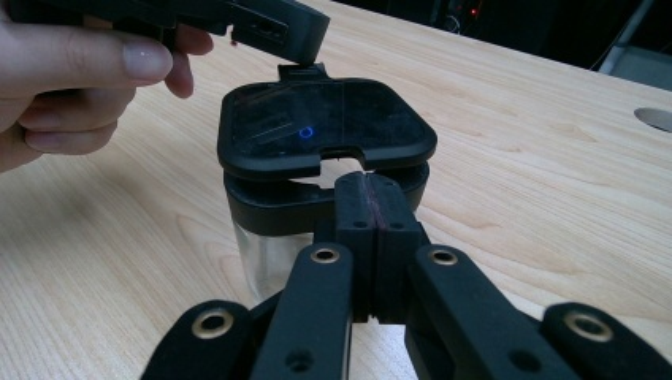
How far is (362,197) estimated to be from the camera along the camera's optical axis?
9.1cm

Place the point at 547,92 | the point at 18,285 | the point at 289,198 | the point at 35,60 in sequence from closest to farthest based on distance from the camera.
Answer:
the point at 289,198
the point at 35,60
the point at 18,285
the point at 547,92

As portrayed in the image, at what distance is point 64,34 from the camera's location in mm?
127

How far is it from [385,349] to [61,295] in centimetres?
16.1

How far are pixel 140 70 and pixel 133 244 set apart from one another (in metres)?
0.103

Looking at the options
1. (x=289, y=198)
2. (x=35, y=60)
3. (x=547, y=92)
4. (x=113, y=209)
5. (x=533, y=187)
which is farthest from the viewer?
(x=547, y=92)

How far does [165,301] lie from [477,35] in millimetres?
1930

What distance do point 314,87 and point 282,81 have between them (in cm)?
1.8

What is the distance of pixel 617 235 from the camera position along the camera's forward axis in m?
0.214

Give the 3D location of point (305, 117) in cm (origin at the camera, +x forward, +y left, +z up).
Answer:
(13.5, 1.1, 2.9)

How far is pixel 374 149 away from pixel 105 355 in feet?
0.485

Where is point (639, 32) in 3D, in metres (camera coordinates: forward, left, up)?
(1.270, -1.149, 0.592)

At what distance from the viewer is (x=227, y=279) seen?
0.179 meters

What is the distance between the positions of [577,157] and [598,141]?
1.58 inches

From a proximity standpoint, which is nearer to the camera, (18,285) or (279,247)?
(279,247)

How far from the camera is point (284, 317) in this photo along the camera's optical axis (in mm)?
55

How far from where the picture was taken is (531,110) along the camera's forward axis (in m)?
0.331

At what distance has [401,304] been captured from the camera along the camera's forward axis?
81 millimetres

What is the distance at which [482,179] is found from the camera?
249 mm

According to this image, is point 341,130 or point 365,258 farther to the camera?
point 341,130

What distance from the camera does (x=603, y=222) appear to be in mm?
222

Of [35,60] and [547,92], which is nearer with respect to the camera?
[35,60]

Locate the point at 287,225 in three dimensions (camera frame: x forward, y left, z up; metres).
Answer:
(0.105, 0.014, -0.011)
